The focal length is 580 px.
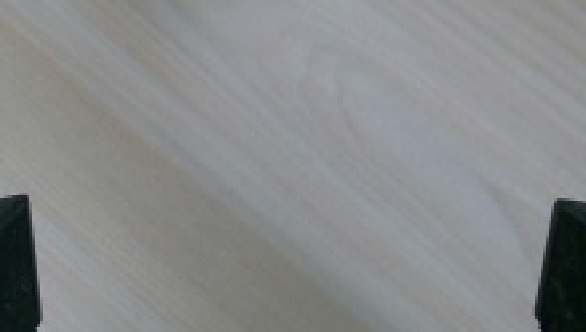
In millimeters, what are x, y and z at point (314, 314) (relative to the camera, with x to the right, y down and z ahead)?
(7, 52, 204)

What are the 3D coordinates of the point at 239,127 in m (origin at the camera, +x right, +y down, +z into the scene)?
(-0.020, -0.014, 0.217)

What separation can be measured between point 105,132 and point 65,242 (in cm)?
4.3

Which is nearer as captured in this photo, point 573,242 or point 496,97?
point 573,242

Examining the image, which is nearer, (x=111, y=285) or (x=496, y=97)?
(x=111, y=285)

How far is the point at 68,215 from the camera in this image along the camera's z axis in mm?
202

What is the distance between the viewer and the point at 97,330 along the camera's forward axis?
19.4 cm

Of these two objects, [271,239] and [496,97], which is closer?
[271,239]

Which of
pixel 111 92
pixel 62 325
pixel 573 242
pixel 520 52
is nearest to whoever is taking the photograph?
pixel 573 242

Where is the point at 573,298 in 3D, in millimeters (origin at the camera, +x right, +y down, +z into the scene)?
(43, 20, 92)

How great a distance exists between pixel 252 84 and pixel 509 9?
0.107 m

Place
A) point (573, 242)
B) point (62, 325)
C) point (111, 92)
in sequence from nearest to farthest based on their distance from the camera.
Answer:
1. point (573, 242)
2. point (62, 325)
3. point (111, 92)

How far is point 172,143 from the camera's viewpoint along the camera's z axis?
21.3cm

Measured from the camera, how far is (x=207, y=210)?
0.683ft

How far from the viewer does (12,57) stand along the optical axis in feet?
0.701

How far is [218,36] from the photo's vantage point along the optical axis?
22.5 centimetres

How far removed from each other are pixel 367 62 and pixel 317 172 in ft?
0.158

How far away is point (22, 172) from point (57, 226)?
2.4 centimetres

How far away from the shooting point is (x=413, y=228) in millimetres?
215

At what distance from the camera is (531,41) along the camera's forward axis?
0.784ft

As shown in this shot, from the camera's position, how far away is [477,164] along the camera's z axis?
22.4cm

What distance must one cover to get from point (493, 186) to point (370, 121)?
5.1 centimetres

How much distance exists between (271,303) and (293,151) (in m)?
0.056
